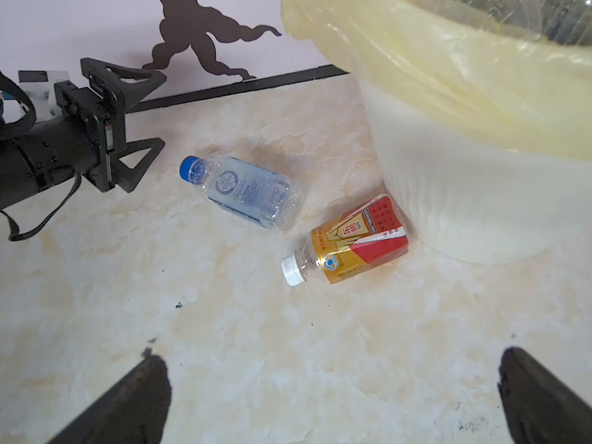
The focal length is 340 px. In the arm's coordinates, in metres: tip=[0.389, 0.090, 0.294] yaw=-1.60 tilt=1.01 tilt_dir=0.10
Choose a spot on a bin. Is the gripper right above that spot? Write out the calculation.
Bin: at (492, 180)
Where the gripper would land: (387, 380)
Gap right in the image ≈ 0.075 m
Gap up in the image ≈ 0.082 m
Image right, in the arm's axes = (cos(yaw), sin(yaw)) = (cos(-1.60), sin(-1.60)) = (-0.029, -1.000)
Image up, in the arm's axes = (-sin(yaw), cos(yaw)) = (1.000, -0.029)
Move = gap right × image right + gap up × image up = 0.075 × (-0.029, -1.000) + 0.082 × (1.000, -0.029) = (0.080, -0.077) m
Goal = tip + move = (0.389, 0.090) + (0.080, -0.077) = (0.469, 0.013) m
Distance to move = √(0.080² + (-0.077)²) = 0.111 m
Lined up (within 0.02 m)? 0.111 ≥ 0.02, so no
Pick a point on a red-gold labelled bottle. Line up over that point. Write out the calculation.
Red-gold labelled bottle: at (350, 241)
Where the gripper would land: (387, 380)
Gap right in the image ≈ -0.022 m
Gap up in the image ≈ 0.112 m
Image right, in the arm's axes = (cos(yaw), sin(yaw)) = (cos(-1.60), sin(-1.60)) = (-0.029, -1.000)
Image up, in the arm's axes = (-sin(yaw), cos(yaw)) = (1.000, -0.029)
Move = gap right × image right + gap up × image up = -0.022 × (-0.029, -1.000) + 0.112 × (1.000, -0.029) = (0.113, 0.019) m
Goal = tip + move = (0.389, 0.090) + (0.113, 0.019) = (0.502, 0.109) m
Distance to move = √(0.113² + 0.019²) = 0.115 m
Lined up before moving (within 0.02 m)? 0.115 ≥ 0.02, so no
